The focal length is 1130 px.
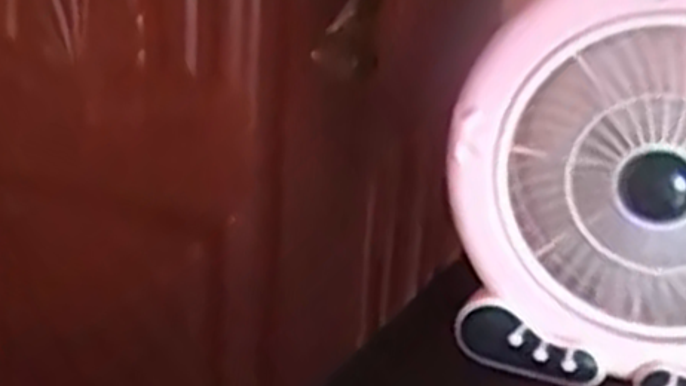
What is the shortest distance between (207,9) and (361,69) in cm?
26.3

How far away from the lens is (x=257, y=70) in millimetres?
1163

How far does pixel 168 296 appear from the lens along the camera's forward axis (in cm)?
142.2

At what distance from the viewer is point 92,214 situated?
4.553 ft

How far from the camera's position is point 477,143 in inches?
26.92

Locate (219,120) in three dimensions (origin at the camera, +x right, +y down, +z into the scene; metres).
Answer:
(-0.134, -0.078, 1.216)

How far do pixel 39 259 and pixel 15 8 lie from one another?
334 millimetres

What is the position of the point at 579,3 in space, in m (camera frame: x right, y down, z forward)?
(0.131, -0.105, 0.647)

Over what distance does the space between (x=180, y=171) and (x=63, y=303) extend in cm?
32.6

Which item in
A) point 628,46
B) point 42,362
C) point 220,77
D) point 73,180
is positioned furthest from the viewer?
point 42,362

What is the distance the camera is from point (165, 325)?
1.452 m

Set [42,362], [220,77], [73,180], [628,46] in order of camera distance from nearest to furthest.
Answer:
1. [628,46]
2. [220,77]
3. [73,180]
4. [42,362]

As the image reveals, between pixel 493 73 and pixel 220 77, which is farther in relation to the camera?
pixel 220 77

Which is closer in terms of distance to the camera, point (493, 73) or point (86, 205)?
point (493, 73)

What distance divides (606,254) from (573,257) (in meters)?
0.020

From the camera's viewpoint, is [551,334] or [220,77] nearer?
[551,334]

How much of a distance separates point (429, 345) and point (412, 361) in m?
0.023

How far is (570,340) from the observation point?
69.6cm

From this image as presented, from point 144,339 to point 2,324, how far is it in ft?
0.662

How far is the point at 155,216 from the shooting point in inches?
53.04

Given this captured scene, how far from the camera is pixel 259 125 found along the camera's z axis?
120.8cm

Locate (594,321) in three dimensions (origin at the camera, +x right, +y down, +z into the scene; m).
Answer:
(0.151, 0.078, 0.698)

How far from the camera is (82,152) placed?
133.7cm
